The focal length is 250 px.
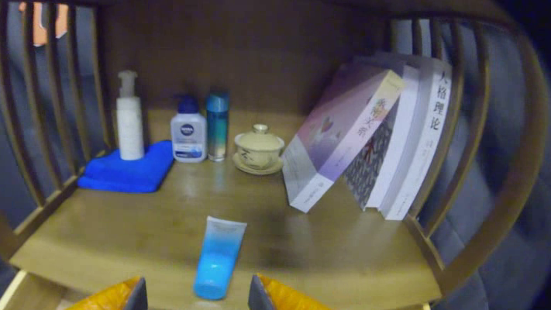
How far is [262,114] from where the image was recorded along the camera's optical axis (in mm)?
445

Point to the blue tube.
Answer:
(219, 256)

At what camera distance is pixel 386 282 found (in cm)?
22.3

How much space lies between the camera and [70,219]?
230mm

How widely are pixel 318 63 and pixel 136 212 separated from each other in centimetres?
39.8

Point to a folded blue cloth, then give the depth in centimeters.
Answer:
(126, 171), 32.7 centimeters

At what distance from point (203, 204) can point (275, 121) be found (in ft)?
0.730

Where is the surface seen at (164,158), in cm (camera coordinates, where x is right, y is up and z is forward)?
(-18.8, -0.5, 39.8)

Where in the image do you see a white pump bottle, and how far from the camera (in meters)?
(129, 117), 0.369 meters

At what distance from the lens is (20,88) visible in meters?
0.530

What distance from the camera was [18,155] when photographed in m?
0.176

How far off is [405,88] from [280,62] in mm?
219

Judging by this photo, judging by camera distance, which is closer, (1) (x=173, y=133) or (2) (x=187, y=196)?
(2) (x=187, y=196)

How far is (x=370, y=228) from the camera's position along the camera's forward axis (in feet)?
1.028

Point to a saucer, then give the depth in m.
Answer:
[253,171], 0.403 m

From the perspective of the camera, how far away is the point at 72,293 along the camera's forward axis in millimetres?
209

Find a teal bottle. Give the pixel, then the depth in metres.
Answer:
(217, 125), 0.414 metres

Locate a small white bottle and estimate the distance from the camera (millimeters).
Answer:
(187, 136), 400 millimeters

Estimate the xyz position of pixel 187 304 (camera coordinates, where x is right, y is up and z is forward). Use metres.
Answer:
(-0.068, -0.149, 0.170)

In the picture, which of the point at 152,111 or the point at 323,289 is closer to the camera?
the point at 323,289

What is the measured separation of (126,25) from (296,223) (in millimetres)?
462

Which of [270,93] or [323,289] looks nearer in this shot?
[323,289]

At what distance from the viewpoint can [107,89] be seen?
37.9 centimetres
